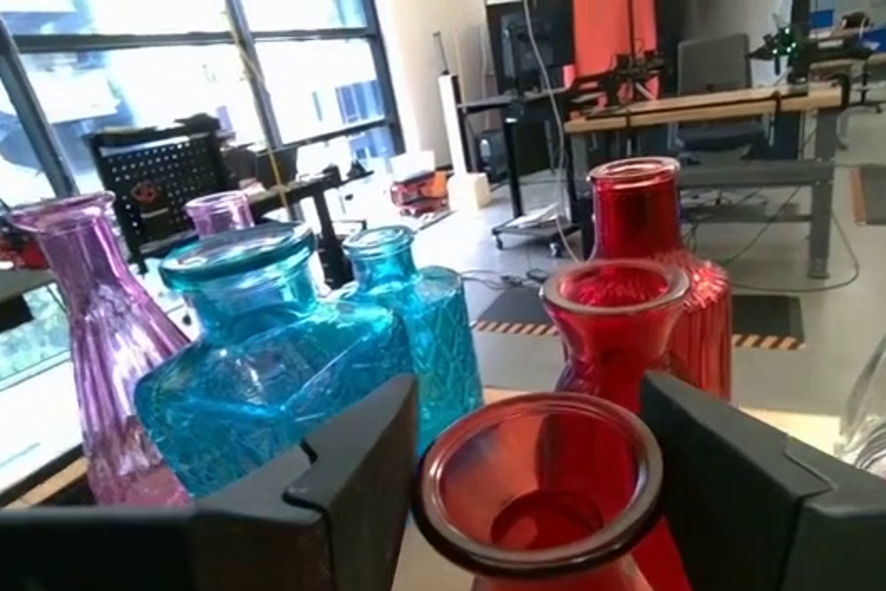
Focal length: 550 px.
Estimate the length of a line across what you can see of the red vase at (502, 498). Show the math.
True size: about 3.8 cm
Edge pixels: (416, 498), (657, 498)
Size in the image = 657 - 416 = 241 px
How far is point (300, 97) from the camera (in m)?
4.224
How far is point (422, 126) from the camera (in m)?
5.070
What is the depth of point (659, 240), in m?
0.172
